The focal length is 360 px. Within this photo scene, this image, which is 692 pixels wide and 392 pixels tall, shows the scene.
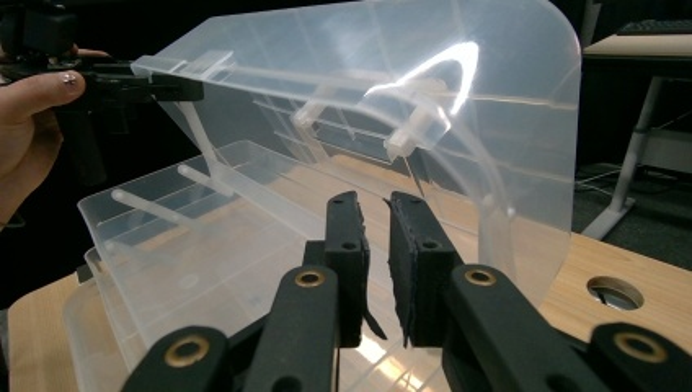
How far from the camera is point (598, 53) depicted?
3.139 feet

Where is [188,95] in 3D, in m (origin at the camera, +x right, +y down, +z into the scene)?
(-0.146, -0.093, 0.329)

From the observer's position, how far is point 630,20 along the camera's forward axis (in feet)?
5.059

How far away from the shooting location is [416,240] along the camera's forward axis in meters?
0.078

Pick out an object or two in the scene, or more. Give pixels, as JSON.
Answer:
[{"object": "lid", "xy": [368, 98]}]

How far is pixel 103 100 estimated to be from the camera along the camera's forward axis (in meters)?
0.288

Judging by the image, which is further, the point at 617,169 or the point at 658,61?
the point at 617,169

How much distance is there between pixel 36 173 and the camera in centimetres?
30.5

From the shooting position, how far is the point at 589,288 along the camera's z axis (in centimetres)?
39.8

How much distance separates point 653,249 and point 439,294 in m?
1.736

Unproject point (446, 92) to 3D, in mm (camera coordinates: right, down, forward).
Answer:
(26, -27, 92)

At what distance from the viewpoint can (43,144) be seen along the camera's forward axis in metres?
0.303

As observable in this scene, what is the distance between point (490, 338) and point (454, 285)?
1.4 centimetres

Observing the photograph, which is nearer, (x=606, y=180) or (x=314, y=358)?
(x=314, y=358)

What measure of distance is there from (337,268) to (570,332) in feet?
1.200

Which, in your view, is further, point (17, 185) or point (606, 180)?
point (606, 180)

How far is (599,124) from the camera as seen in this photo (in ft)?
5.996

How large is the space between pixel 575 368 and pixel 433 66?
0.077 metres
